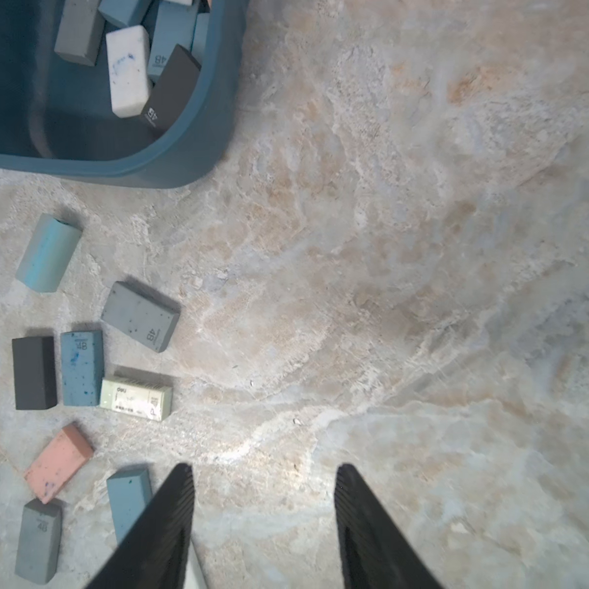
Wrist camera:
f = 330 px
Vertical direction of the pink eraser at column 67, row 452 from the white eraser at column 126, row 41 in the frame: down
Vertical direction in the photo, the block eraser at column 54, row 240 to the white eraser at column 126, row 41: up.
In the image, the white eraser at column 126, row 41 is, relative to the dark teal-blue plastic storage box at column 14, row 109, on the right.
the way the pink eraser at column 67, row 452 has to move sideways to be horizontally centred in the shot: right.
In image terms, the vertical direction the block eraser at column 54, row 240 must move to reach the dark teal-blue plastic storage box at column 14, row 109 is up.
